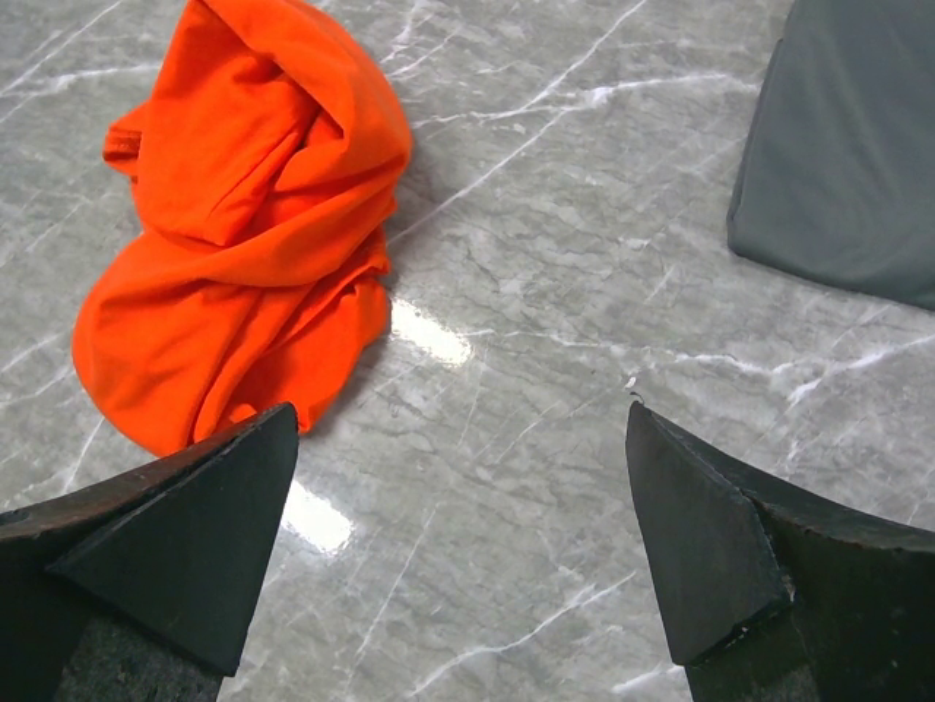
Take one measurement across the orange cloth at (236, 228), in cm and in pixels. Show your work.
Physical size ≈ 13.6 cm
Edges: (139, 213), (386, 252)
Apparent size = sqrt((386 - 139)^2 + (252 - 213)^2) = 250 px
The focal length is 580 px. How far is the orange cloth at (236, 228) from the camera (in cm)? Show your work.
Depth = focal length * physical size / apparent size = 580 * 13.6 / 250 = 31.6 cm
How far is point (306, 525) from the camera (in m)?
0.32
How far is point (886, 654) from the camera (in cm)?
5.7
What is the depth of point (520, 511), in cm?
30.9
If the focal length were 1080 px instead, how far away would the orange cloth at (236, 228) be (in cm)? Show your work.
Depth = focal length * physical size / apparent size = 1080 * 13.6 / 250 = 58.8 cm
